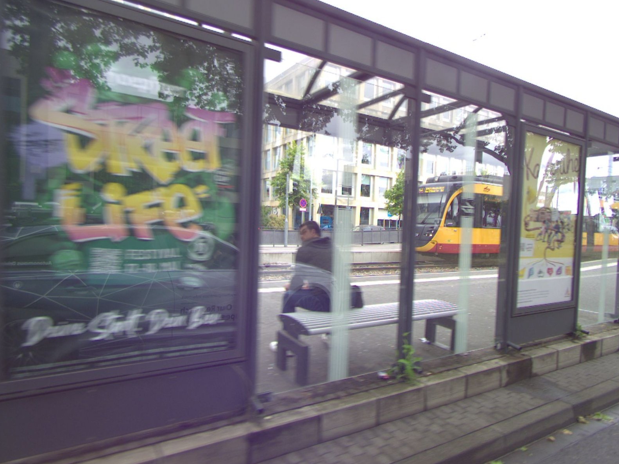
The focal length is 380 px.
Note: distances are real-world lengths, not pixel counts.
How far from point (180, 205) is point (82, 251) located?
0.54 metres

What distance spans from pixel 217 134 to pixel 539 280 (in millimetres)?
3775

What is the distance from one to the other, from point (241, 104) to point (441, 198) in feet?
49.2

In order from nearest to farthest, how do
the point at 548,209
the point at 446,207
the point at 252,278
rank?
the point at 252,278
the point at 548,209
the point at 446,207

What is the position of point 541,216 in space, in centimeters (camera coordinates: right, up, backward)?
(245, 16, -416)

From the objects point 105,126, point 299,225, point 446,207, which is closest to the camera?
point 105,126

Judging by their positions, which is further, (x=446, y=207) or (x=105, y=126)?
(x=446, y=207)

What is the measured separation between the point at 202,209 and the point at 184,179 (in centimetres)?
19

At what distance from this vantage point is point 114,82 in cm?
192

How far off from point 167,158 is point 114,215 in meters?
0.40

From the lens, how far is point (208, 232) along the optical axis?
220 cm

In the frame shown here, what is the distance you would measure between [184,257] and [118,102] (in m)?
0.84

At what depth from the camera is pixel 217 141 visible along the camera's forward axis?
2.22 metres

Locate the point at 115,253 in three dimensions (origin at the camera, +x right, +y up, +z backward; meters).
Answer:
(-1.00, -0.11, -1.95)

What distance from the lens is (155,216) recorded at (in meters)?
2.06

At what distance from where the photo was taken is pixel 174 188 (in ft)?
7.02

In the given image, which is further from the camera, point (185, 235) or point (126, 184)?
point (185, 235)

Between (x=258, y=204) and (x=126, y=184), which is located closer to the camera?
(x=126, y=184)

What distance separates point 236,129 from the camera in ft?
7.45

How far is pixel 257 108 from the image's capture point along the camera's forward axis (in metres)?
2.25

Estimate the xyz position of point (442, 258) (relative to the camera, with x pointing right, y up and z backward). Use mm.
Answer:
(6050, -1160, -17797)

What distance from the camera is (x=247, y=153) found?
7.43 feet

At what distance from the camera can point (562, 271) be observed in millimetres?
4491
